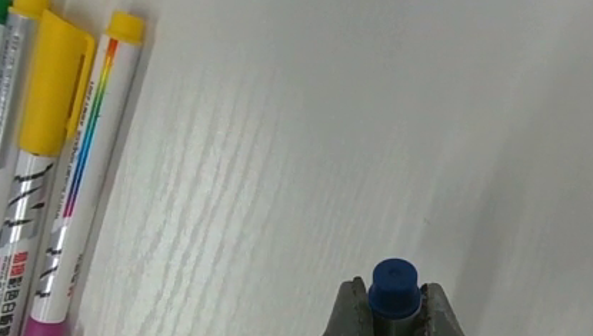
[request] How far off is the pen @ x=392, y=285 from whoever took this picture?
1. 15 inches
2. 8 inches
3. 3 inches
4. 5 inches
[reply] 4
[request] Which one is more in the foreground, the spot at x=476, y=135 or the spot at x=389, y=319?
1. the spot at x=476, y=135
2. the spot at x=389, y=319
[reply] 2
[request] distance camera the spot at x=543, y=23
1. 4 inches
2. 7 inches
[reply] 2
